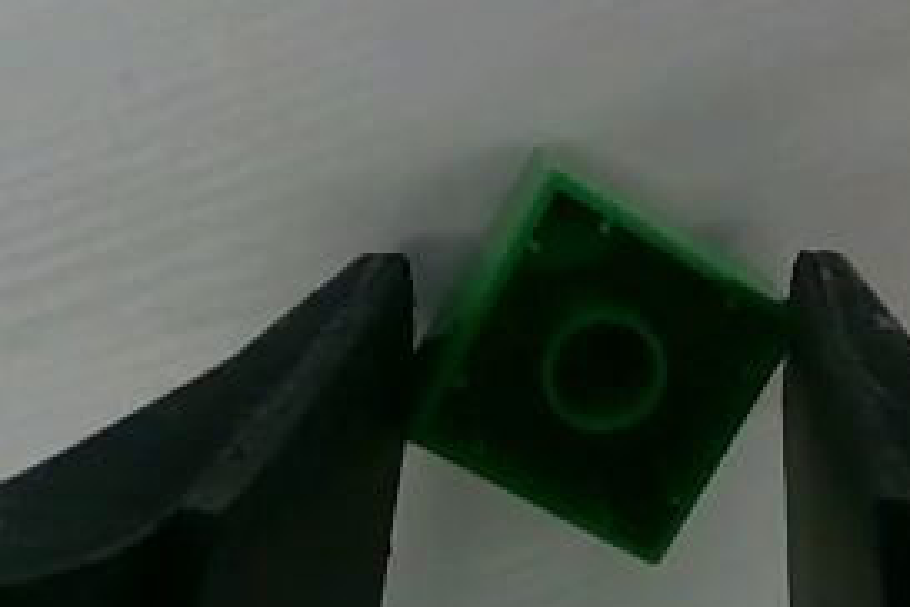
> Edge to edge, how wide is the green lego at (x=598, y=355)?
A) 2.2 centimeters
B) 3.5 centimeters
B
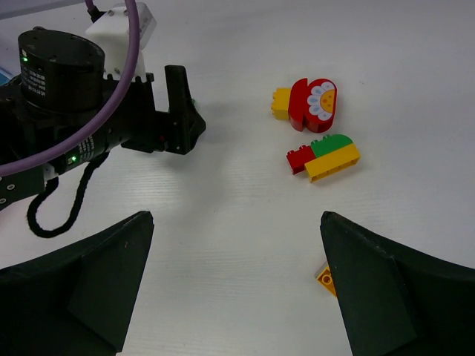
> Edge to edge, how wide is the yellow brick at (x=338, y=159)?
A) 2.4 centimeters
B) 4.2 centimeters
A
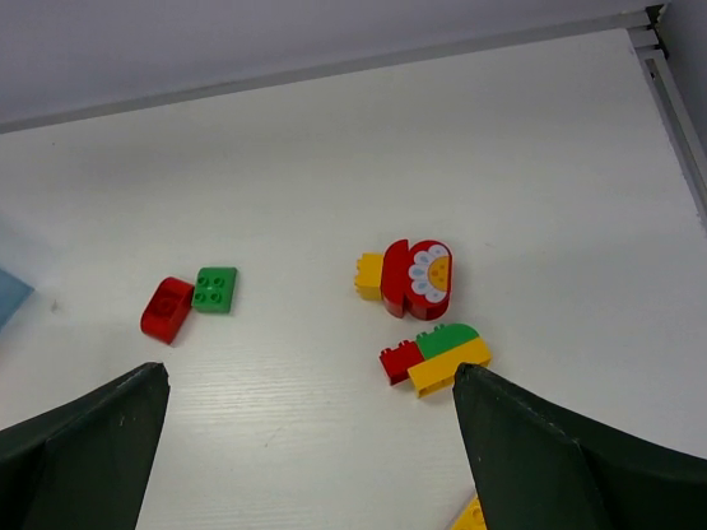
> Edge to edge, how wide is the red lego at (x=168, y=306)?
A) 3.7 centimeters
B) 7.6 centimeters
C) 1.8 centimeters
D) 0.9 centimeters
A
